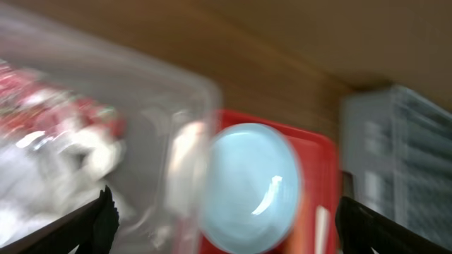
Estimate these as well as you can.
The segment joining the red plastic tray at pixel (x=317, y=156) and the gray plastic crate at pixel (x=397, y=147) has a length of 13.2 cm.
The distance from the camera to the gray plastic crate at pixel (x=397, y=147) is 39.2 cm.
